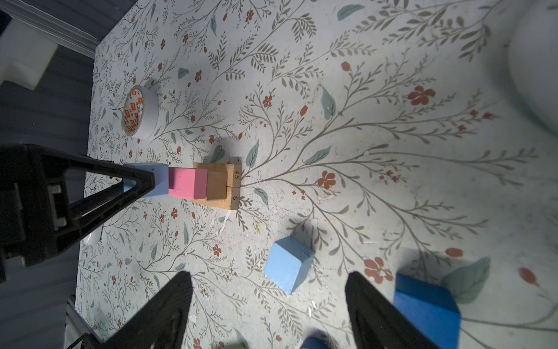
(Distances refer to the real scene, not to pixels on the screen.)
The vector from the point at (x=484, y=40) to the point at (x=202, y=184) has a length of 23.8 cm.
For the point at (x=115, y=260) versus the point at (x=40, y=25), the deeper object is the point at (x=40, y=25).
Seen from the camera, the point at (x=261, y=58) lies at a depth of 23.0 cm.
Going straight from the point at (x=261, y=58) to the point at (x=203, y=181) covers 14.9 cm.
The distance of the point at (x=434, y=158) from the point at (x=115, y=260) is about 55.2 cm.
